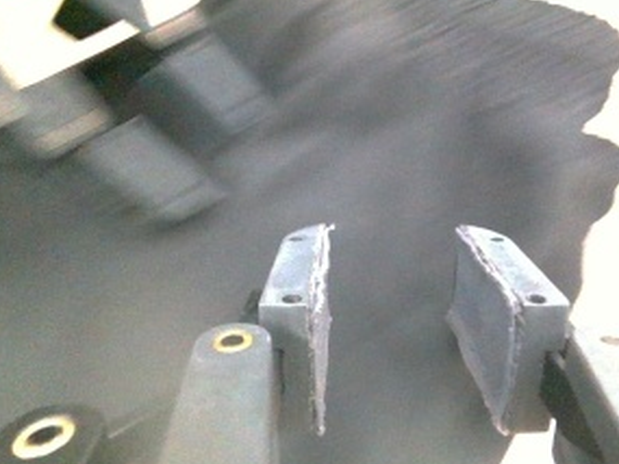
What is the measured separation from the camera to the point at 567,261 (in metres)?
0.176

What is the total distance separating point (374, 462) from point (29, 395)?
5.04 inches

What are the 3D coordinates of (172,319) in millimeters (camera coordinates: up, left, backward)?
(-35, 54, -194)

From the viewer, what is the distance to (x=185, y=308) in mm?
197

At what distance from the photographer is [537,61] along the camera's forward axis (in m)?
0.236

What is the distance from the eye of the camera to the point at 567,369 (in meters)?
0.064

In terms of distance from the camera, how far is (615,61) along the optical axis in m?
0.230

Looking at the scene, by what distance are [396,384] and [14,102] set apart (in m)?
0.155

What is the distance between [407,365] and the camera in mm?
170

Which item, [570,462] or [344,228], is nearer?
[570,462]

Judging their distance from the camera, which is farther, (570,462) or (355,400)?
(355,400)

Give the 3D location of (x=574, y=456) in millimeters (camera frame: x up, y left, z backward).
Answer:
(-30, -36, -60)

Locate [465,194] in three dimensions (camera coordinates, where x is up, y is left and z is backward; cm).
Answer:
(1.7, -7.0, -20.7)

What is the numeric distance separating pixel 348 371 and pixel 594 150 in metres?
0.145

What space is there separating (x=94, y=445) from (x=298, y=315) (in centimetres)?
3.1

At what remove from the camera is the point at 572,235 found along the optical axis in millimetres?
180

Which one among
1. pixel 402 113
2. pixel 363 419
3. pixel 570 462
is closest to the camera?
pixel 570 462

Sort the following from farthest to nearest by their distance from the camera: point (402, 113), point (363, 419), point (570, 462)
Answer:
point (402, 113) → point (363, 419) → point (570, 462)

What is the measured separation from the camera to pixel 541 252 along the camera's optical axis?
18.1 centimetres

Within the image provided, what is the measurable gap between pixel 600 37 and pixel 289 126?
0.174 m

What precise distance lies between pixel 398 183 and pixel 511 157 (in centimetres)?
5.3

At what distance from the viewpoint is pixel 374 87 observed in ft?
0.792

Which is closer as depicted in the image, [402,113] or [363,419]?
[363,419]
